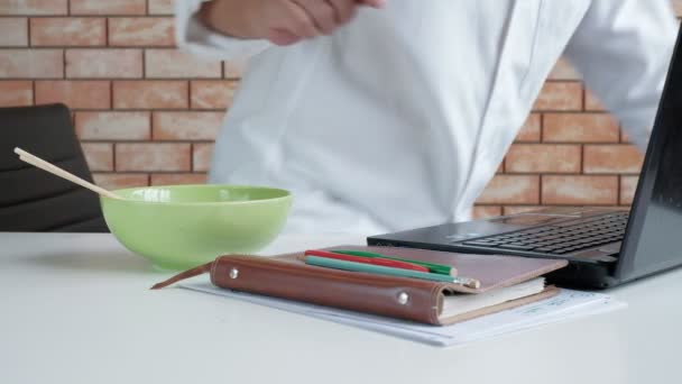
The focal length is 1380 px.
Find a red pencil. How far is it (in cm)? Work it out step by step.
Position in the image: (367, 261)
Endpoints: (305, 252), (427, 268)
Apparent size = √((427 - 305)² + (268 - 252)²) = 123 px
Actual size ≈ 9.1 cm
Distance from the camera = focal length × actual size / apparent size = 1380 × 9.1 / 123 = 102.1 cm
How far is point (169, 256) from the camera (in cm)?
115.9
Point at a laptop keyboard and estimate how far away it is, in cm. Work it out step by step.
Position in the image: (560, 236)
Endpoints: (463, 244), (624, 228)
Apparent size = √((624 - 463)² + (244 - 228)²) = 162 px
Actual size ≈ 14.2 cm
Distance from the camera = focal length × actual size / apparent size = 1380 × 14.2 / 162 = 121.0 cm
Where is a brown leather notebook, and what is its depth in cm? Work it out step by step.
Position in the image: (388, 290)
Endpoints: (159, 283), (556, 290)
Apparent size = √((556 - 159)² + (290 - 283)²) = 397 px
Actual size ≈ 28.9 cm
Distance from the camera = focal length × actual size / apparent size = 1380 × 28.9 / 397 = 100.5 cm
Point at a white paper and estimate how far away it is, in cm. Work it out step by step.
Position in the image: (443, 335)
Endpoints: (181, 284), (625, 304)
Apparent size = √((625 - 181)² + (304 - 284)²) = 444 px
Actual size ≈ 31.5 cm
Distance from the camera = focal length × actual size / apparent size = 1380 × 31.5 / 444 = 97.9 cm
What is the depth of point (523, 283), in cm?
103.2
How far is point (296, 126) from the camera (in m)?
1.631
